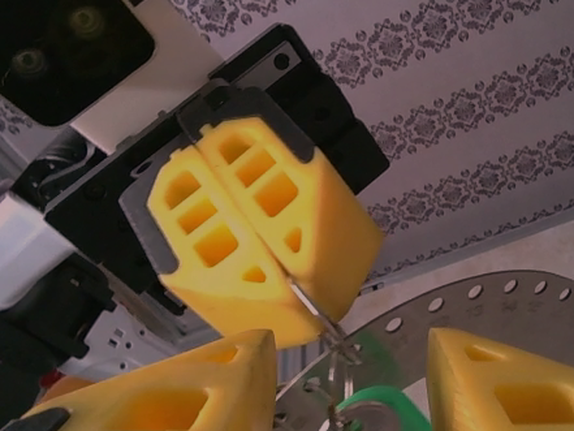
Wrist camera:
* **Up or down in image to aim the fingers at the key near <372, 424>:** Down.
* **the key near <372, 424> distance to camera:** 11 cm.
